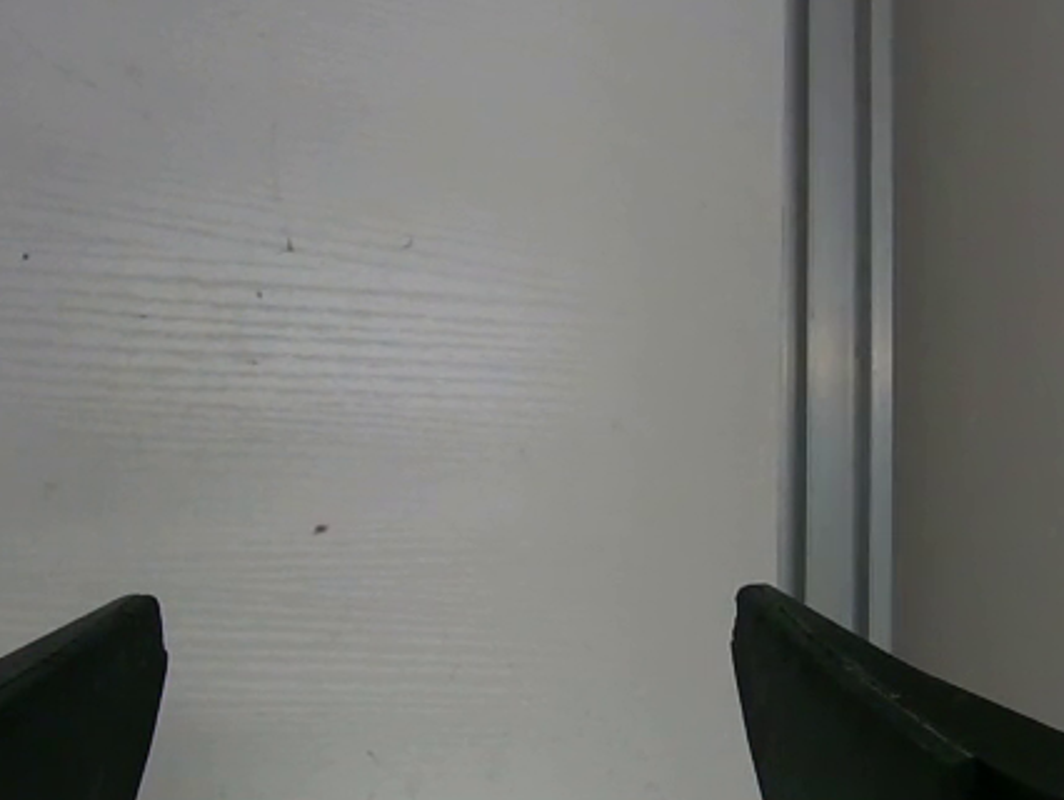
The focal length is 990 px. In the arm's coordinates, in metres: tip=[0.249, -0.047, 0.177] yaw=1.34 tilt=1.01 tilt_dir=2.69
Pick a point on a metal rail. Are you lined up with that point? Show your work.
Metal rail: at (832, 253)
Where the gripper would land, going straight down: (299, 599)
Offset right in the picture ~ 0.205 m
Offset up in the picture ~ 0.128 m
Picture right, in the arm's axes = (cos(yaw), sin(yaw)) = (cos(1.34), sin(1.34)) = (0.229, 0.973)
Picture up, in the arm's axes = (-sin(yaw), cos(yaw)) = (-0.973, 0.229)
Move = offset right * picture right + offset up * picture up = 0.205 * (0.229, 0.973) + 0.128 * (-0.973, 0.229) = (-0.078, 0.229) m
Target = tip + move = (0.249, -0.047) + (-0.078, 0.229) = (0.171, 0.182) m
Distance to move = sqrt((-0.078)**2 + 0.229**2) = 0.242 m
Lined up (within 0.02 m)? 0.242 >= 0.02, so no
